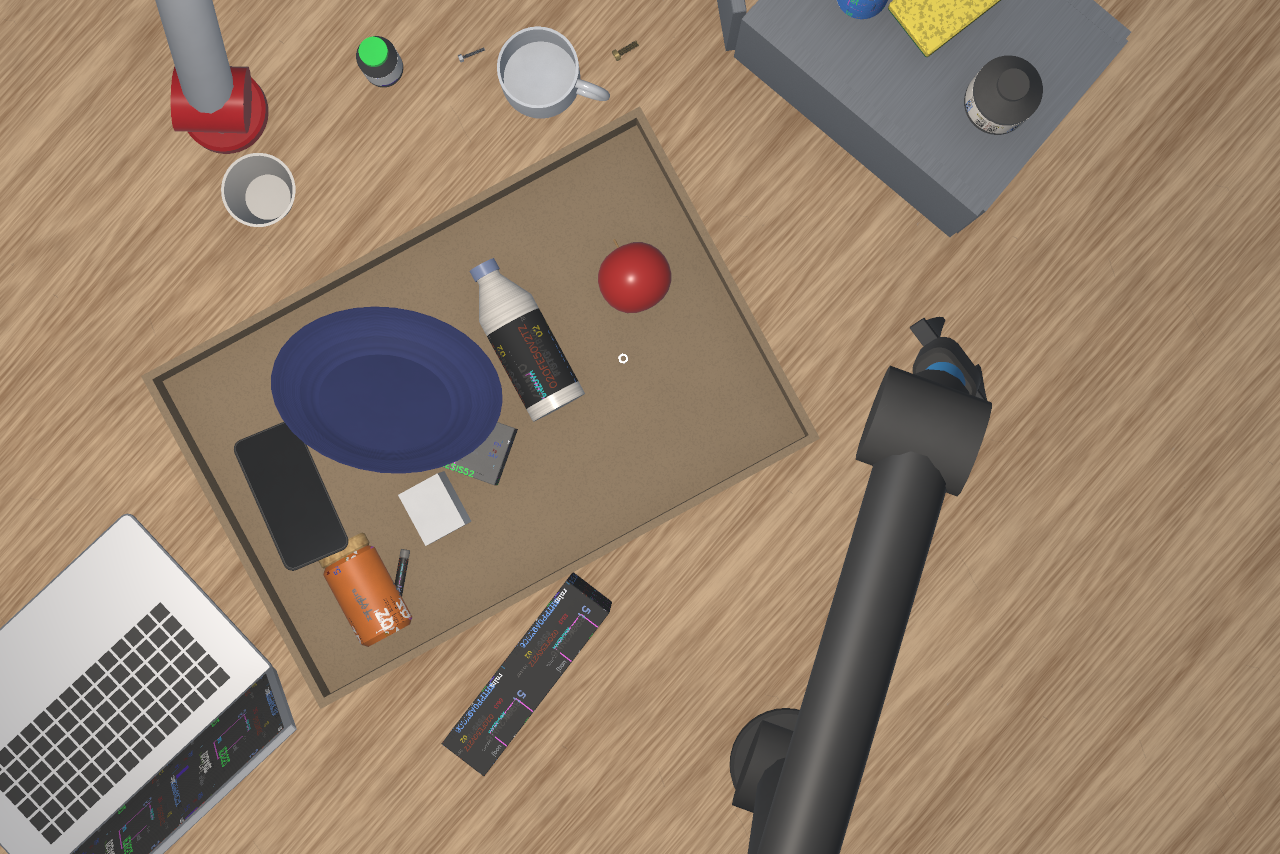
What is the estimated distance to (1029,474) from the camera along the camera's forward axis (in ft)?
11.189

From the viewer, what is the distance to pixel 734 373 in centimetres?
340.9

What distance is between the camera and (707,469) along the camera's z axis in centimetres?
340.8

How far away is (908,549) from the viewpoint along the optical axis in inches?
112.93

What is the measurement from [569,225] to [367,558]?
0.421 metres

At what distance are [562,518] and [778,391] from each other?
0.270m

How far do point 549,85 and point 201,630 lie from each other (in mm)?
697

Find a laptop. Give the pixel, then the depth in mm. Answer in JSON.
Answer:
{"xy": [126, 704], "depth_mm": 3396}

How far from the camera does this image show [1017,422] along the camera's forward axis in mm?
3411

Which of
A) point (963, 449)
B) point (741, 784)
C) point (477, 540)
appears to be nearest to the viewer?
point (963, 449)

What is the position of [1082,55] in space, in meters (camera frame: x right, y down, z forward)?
(0.439, -0.369, 3.134)

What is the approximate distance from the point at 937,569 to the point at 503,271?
1.865ft

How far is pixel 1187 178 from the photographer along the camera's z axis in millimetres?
3415

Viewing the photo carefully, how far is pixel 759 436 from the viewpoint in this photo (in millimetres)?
3408

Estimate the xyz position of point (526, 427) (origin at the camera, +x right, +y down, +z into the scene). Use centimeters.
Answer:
(-12.3, 0.1, 340.9)

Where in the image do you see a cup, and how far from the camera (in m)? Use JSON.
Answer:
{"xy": [258, 190], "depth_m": 3.412}

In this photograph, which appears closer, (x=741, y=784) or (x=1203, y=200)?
(x=741, y=784)

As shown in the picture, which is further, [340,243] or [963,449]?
[340,243]

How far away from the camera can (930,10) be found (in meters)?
3.108
